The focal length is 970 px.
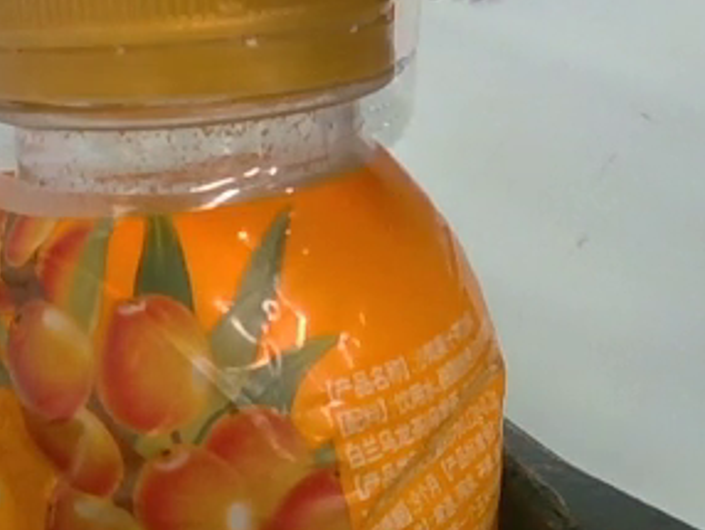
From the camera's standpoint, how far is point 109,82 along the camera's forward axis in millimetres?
84

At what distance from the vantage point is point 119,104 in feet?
0.277

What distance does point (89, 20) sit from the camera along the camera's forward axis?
83mm

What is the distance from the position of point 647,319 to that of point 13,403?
0.452 meters

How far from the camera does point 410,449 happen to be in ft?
0.294

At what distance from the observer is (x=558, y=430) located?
464 millimetres

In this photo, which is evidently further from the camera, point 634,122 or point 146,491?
point 634,122

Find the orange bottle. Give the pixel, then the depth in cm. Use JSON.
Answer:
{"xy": [208, 513], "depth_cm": 8.2}

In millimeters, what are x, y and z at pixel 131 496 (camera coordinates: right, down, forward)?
(-19, 20, 83)

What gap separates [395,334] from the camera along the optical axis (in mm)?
90

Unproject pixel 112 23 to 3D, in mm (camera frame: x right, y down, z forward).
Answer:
(-21, -21, 83)

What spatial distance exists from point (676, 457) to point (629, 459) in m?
0.022

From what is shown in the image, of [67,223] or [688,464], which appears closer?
[67,223]

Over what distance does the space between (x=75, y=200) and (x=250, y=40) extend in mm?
22

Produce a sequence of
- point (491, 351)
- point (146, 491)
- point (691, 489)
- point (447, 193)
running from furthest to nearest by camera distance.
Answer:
point (447, 193), point (691, 489), point (491, 351), point (146, 491)

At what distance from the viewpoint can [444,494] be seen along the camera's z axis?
9.3 cm

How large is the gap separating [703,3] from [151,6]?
0.629 meters

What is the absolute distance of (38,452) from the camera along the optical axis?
0.085m
